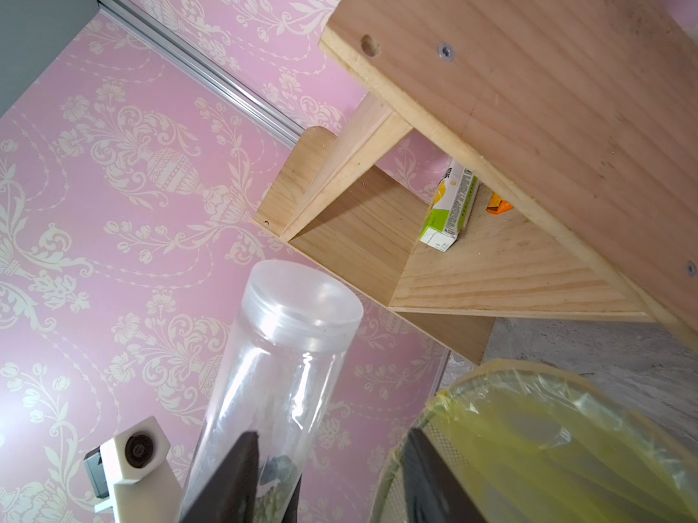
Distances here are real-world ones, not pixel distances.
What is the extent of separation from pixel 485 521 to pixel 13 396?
2.404 ft

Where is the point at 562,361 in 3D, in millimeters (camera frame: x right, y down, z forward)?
(311, 137, 511)

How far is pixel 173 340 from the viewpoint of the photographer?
1.976ft

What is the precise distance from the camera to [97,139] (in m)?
0.592

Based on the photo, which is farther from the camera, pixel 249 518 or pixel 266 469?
pixel 266 469

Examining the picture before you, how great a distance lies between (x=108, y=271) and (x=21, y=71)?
38.5cm

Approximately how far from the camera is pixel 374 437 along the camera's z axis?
72.6cm

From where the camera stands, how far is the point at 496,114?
0.189 m

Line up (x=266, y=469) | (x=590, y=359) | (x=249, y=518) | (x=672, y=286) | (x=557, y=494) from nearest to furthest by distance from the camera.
(x=249, y=518)
(x=266, y=469)
(x=672, y=286)
(x=557, y=494)
(x=590, y=359)

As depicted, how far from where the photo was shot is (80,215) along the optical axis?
22.30 inches

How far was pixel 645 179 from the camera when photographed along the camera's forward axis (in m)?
0.232

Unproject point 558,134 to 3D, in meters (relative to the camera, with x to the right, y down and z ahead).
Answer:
(0.124, -0.071, 0.206)

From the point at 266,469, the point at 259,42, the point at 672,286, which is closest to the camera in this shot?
the point at 266,469

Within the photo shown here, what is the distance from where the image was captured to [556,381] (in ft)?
0.669

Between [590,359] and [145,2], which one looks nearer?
[590,359]

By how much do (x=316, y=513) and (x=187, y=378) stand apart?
14.25 inches

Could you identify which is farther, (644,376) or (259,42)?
(259,42)

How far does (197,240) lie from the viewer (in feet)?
2.107

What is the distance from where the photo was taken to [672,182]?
0.242 meters

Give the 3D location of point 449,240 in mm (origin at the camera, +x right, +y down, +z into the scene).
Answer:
(139, -28, 478)

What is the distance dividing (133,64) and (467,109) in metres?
0.732

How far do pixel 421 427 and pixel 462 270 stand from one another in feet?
0.725

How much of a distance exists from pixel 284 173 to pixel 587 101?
1.368ft
